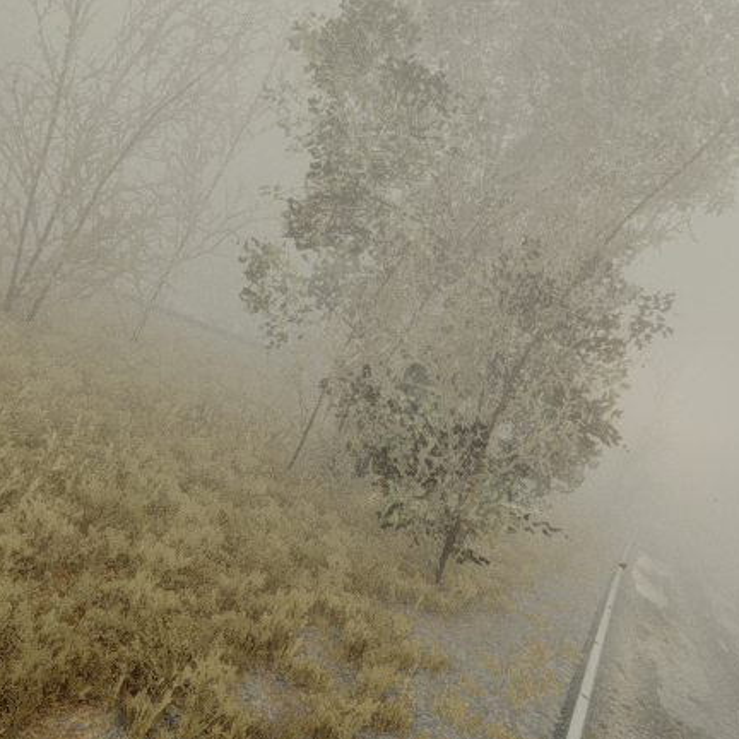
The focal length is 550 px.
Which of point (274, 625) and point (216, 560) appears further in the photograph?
point (216, 560)

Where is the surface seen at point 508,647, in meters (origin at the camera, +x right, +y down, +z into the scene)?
(2.57, 5.04, 9.71)

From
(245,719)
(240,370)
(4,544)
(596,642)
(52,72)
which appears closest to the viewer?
(245,719)

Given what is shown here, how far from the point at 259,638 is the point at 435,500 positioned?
498 cm

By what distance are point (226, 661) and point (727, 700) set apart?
38.3ft

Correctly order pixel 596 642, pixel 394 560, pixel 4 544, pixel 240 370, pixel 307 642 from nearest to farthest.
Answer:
pixel 4 544 → pixel 307 642 → pixel 394 560 → pixel 596 642 → pixel 240 370

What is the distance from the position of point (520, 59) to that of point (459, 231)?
14.0ft

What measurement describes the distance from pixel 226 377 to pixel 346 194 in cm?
1423

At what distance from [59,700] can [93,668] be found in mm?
372

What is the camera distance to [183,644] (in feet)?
17.6

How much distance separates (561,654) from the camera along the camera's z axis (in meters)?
10.4

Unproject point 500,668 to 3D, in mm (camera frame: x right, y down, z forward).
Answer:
(2174, 4866, 8738)

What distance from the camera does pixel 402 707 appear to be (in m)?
6.50

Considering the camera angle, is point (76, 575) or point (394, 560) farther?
point (394, 560)

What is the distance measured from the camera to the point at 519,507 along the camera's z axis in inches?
399

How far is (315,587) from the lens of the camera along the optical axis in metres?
8.40

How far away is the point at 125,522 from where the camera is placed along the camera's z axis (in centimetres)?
777

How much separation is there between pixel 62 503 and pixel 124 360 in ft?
35.1

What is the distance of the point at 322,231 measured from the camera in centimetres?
1129

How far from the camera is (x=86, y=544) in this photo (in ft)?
22.4

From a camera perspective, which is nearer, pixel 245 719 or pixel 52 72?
pixel 245 719

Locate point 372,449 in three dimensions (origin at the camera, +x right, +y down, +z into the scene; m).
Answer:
(0.12, 1.59, 11.02)

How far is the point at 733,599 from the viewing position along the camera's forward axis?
3087 centimetres
